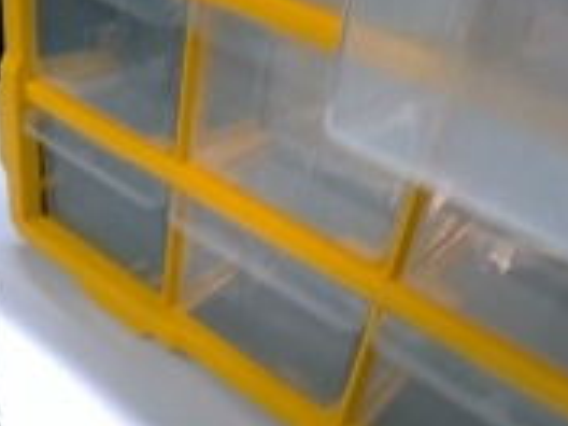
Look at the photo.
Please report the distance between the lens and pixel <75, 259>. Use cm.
approximately 42.4cm
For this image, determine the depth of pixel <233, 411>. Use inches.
approximately 14.7in
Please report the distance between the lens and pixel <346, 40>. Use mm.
approximately 170mm
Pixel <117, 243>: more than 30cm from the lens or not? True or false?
true
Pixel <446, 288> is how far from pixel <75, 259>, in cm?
approximately 24.0cm
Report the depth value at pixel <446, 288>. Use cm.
approximately 28.0cm
